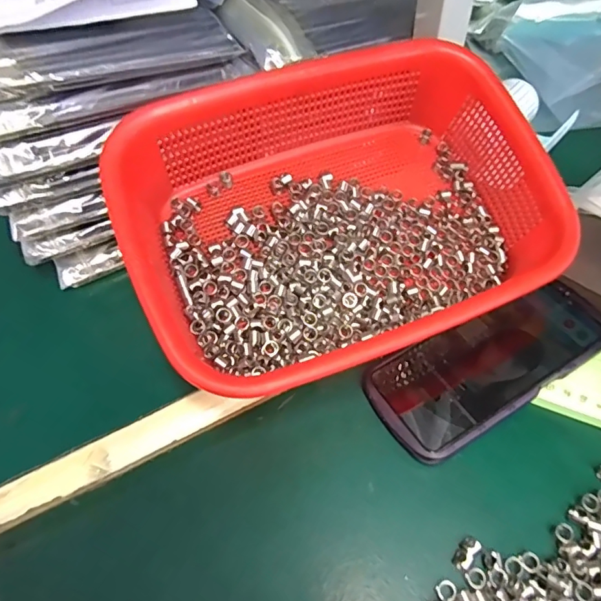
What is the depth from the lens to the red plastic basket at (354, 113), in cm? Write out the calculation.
Opposite edges: (129, 281), (535, 134)
Physical size parallel to the image plane ≈ 29.7 cm
Size in pixels = √((535 - 129)² + (281 - 134)²) = 432 px
Focal length ≈ 480 px
Depth = focal length × physical size / size in pixels = 480 × 29.7 / 432 = 33.0 cm
